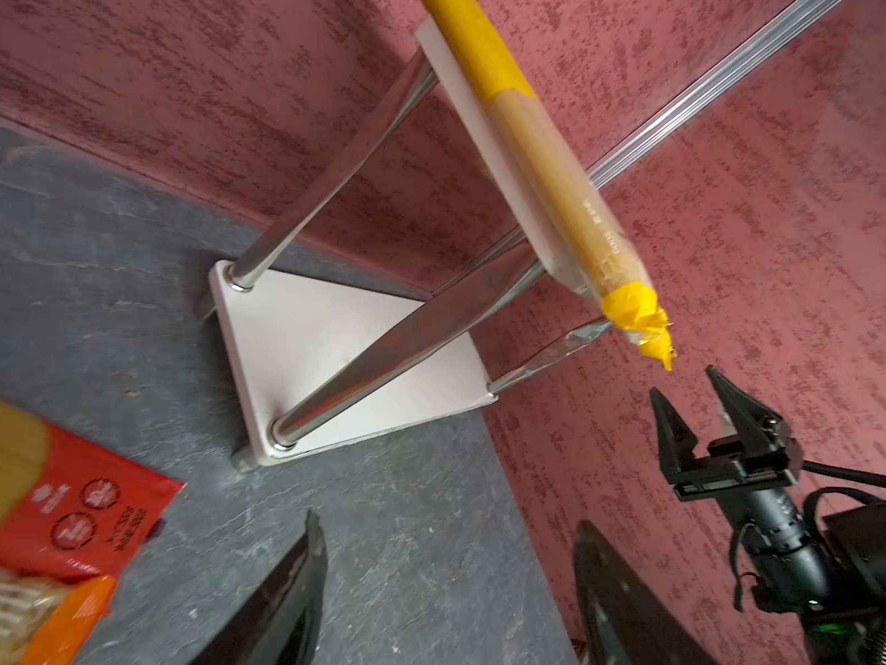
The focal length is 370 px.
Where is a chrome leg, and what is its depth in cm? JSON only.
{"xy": [500, 280], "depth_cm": 23.5}
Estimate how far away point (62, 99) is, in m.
0.368
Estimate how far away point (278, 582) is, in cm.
7.4
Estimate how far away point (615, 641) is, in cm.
7.4
